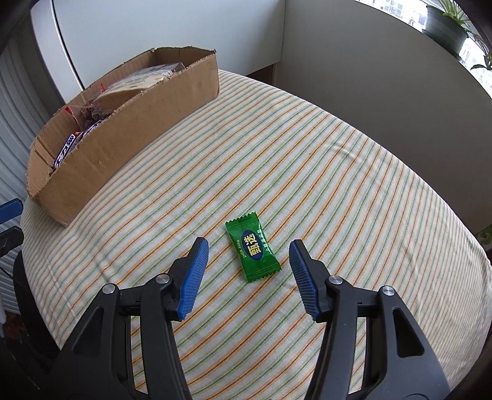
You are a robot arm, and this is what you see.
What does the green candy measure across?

0.8 inches

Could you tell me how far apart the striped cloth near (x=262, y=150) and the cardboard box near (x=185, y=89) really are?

4.1 inches

